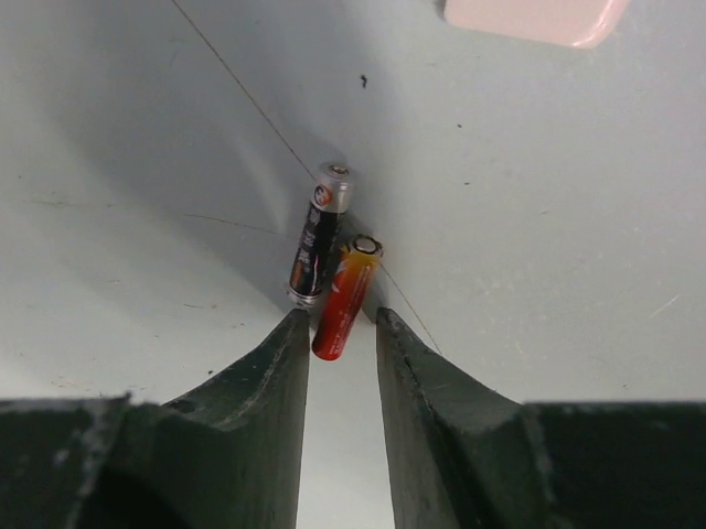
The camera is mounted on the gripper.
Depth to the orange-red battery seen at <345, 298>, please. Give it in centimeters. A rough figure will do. The depth is 13 centimeters.
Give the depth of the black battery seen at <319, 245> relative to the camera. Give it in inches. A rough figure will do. About 5 inches.
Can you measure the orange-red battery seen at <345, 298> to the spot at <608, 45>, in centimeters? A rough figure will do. ~9 centimeters
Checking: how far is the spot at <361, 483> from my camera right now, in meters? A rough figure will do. Roughly 0.21 meters.
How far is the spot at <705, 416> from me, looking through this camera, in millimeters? Somewhere near 34 millimeters.
